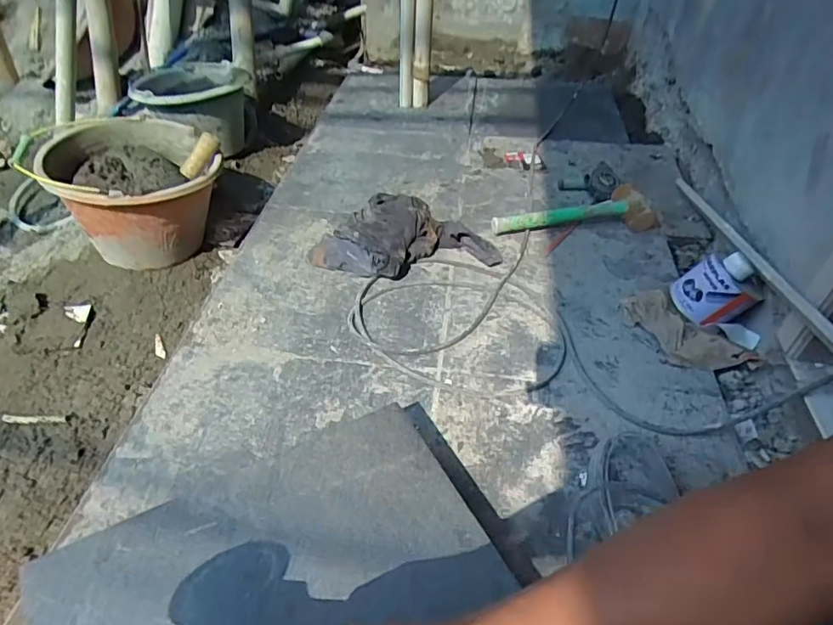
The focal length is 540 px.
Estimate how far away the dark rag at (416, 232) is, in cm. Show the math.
Endpoints: (312, 248), (503, 260)
Real size: about 35.0 cm
Size in the image = sqrt((503 - 312)^2 + (260 - 248)^2) = 191 px
Depth = focal length * real size / size in the image = 540 * 35.0 / 191 = 99.0 cm
